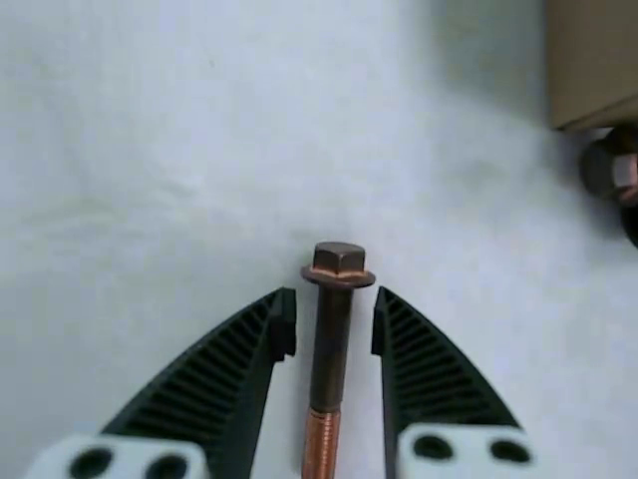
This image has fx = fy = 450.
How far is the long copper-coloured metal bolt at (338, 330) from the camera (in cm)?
14.1
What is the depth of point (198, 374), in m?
0.096
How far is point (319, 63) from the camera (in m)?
0.140
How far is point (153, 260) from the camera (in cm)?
14.7
